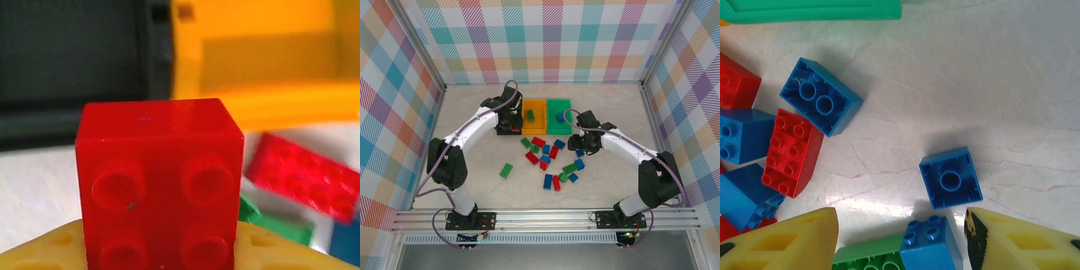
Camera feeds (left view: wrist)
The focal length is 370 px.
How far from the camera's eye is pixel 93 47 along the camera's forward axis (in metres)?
0.20

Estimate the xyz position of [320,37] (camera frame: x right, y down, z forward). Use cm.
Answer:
(8.5, -5.9, 22.3)

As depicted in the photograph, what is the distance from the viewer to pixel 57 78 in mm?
205

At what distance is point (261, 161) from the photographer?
217 millimetres

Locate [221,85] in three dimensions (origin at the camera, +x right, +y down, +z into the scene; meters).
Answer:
(0.024, -0.029, 0.216)

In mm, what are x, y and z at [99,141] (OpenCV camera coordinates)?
(-13, 1, 60)

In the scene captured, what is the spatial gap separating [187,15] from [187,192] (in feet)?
0.30

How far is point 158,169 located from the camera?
0.06 m

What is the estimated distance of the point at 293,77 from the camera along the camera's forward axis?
0.22m

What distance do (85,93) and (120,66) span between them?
0.083 feet

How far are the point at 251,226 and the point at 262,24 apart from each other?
161 mm

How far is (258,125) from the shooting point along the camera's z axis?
0.633 ft

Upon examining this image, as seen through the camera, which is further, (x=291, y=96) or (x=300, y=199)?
(x=300, y=199)

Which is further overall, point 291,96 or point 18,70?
point 18,70

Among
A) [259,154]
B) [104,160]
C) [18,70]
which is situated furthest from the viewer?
[259,154]

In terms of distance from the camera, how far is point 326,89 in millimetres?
183

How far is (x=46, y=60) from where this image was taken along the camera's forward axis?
0.664ft

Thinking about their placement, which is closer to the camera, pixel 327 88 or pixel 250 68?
pixel 327 88

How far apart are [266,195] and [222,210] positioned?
175 millimetres

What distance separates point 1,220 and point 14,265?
0.545 ft

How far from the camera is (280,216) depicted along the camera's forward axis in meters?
0.24

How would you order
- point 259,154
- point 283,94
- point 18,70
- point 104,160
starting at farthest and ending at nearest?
1. point 259,154
2. point 18,70
3. point 283,94
4. point 104,160

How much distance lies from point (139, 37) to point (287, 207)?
0.463ft
